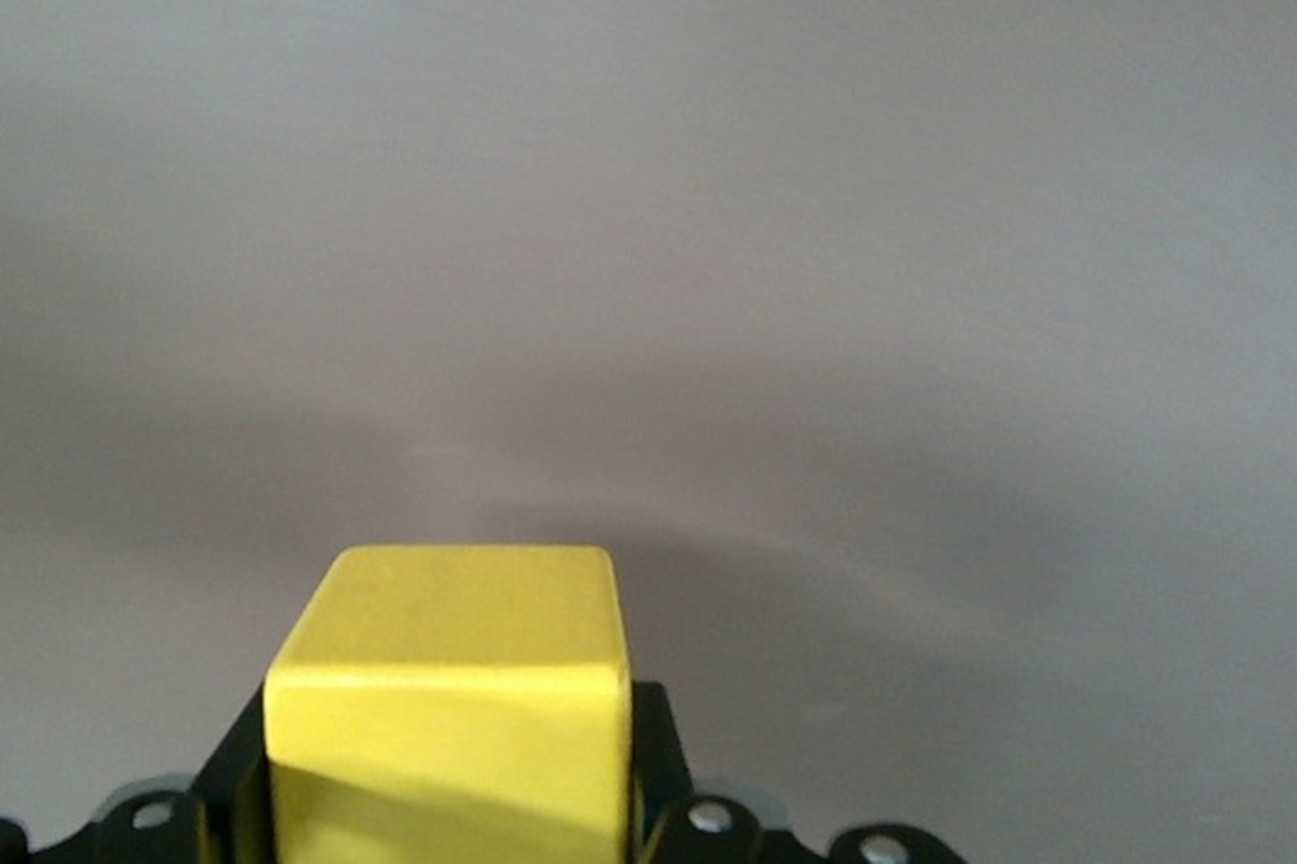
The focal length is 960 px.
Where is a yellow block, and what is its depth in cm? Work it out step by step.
Position in the image: (451, 680)
Endpoints: (269, 760), (628, 760)
Apparent size = 628 - 269 = 359 px
Real size: about 4.9 cm
Distance = focal length * real size / apparent size = 960 * 4.9 / 359 = 13.1 cm
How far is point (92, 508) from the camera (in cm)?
28.2
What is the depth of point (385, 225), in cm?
25.5
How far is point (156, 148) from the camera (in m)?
0.26
